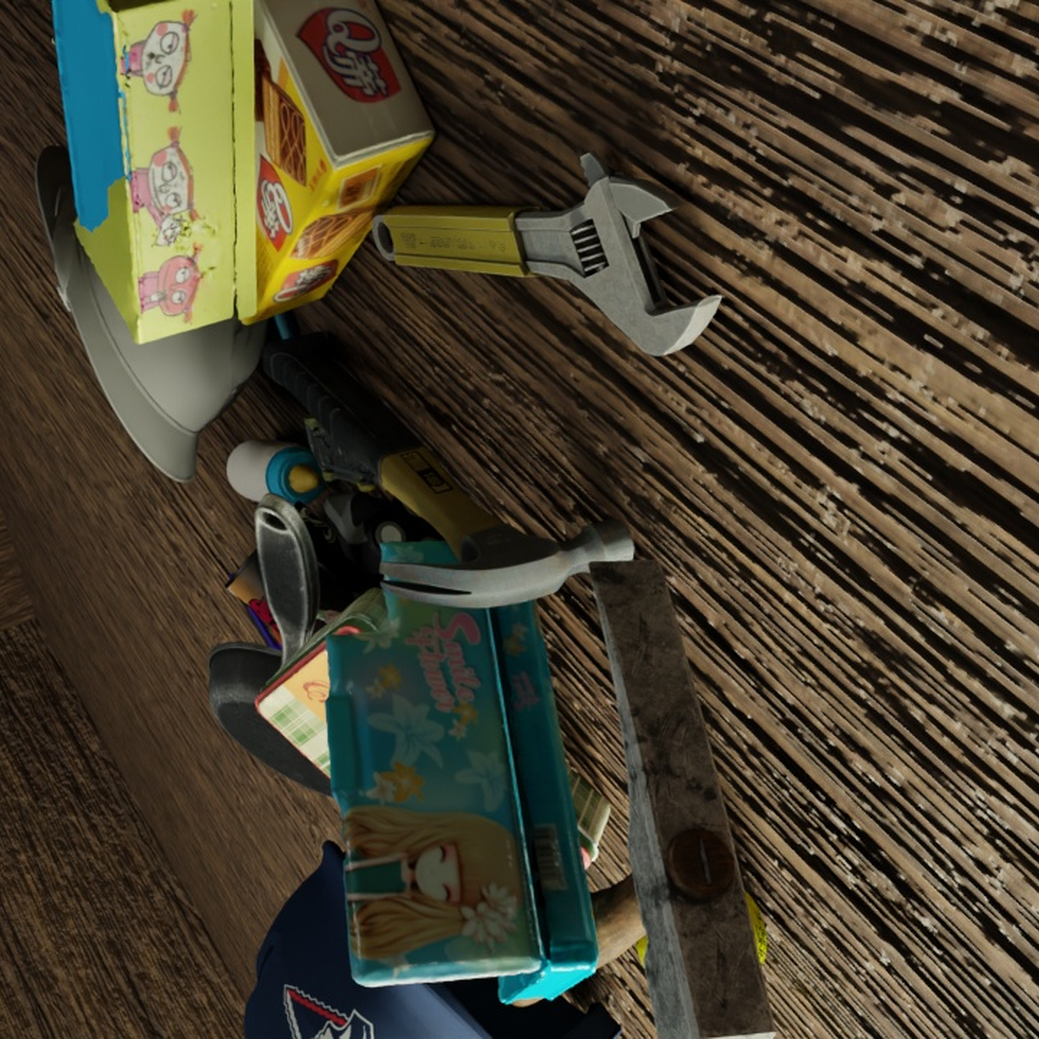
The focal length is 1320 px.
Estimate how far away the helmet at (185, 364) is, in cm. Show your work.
Opposite edges: (36, 165), (259, 360)
Real span ≈ 21.7 cm
Span in the image = √((259 - 36)² + (360 - 165)²) = 296 px
Distance = focal length · real span / span in the image = 1320 · 21.7 / 296 = 96.8 cm
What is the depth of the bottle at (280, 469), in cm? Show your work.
Opposite edges: (225, 471), (323, 479)
Real span ≈ 7.5 cm
Span in the image = √((323 - 225)² + (479 - 471)²) = 98 px
Distance = focal length · real span / span in the image = 1320 · 7.5 / 98 = 101.0 cm
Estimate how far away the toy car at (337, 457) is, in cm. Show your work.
Opposite edges: (304, 426), (377, 482)
Real span ≈ 6.3 cm
Span in the image = √((377 - 304)² + (482 - 426)²) = 92 px
Distance = focal length · real span / span in the image = 1320 · 6.3 / 92 = 90.4 cm
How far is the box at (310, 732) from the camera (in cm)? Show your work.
Opposite edges: (329, 622), (592, 863)
Real span ≈ 21.6 cm
Span in the image = √((592 - 329)² + (863 - 622)²) = 357 px
Distance = focal length · real span / span in the image = 1320 · 21.6 / 357 = 79.9 cm
